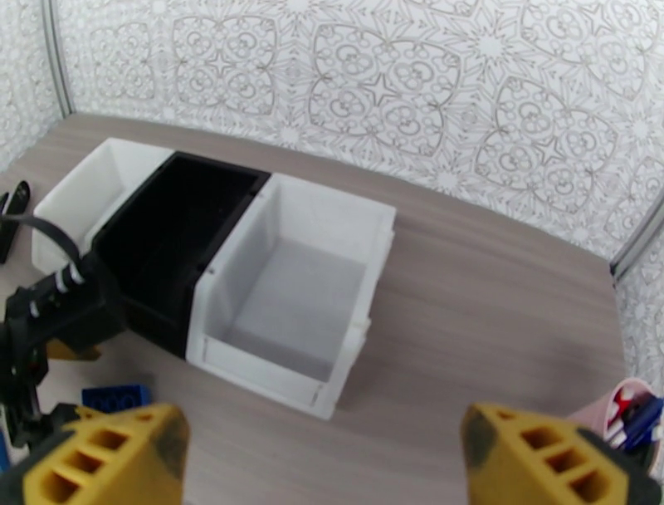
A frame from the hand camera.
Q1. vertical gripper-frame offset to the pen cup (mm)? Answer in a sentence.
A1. The pen cup is 95 millimetres down.

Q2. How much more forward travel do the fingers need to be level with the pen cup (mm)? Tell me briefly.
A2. 38 millimetres in the pointing direction.

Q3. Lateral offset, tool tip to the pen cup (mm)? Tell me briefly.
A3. Roughly 190 millimetres to the right.

